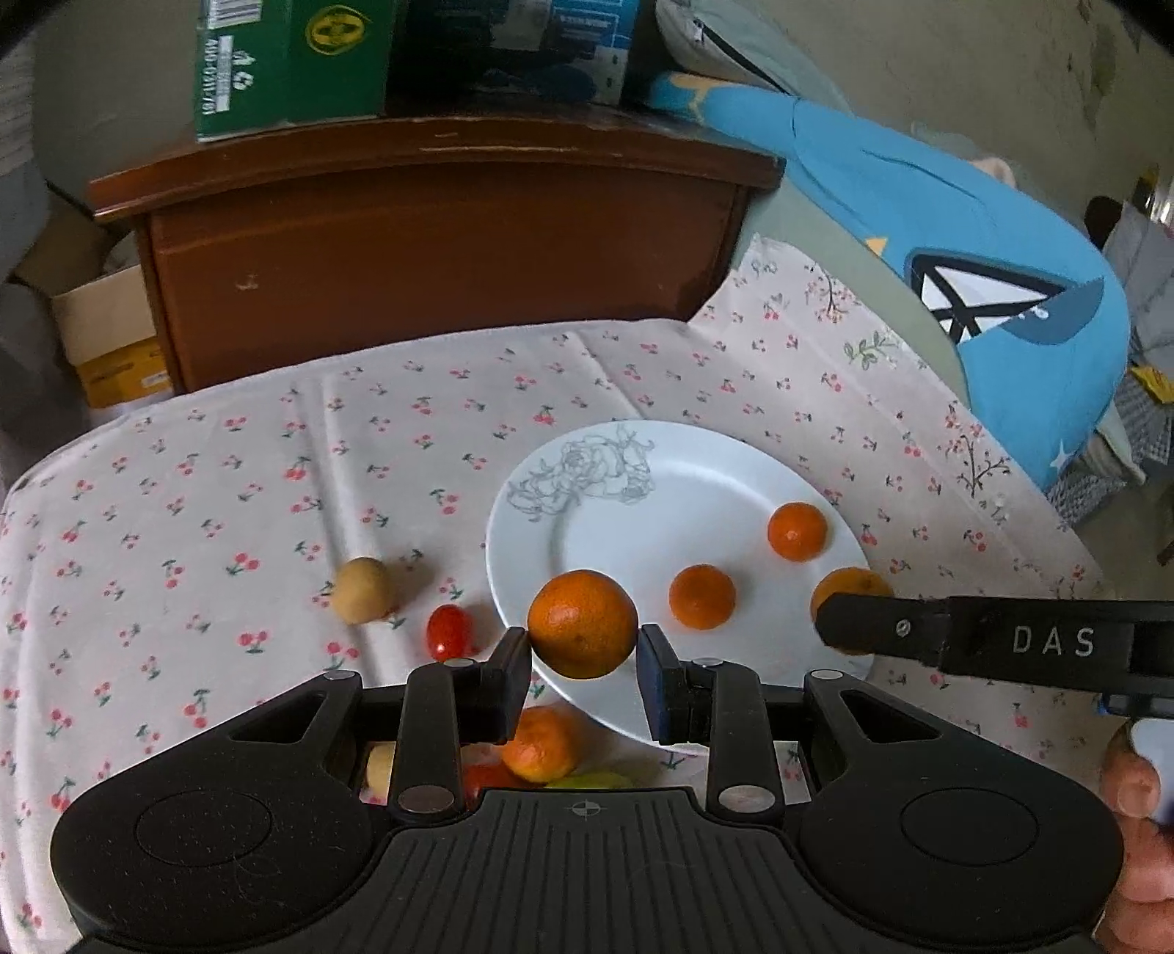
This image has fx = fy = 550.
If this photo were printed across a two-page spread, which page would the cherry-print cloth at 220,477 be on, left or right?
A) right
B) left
B
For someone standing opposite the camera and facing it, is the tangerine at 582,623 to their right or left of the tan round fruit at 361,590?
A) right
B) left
B
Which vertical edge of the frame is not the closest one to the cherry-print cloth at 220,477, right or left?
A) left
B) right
B
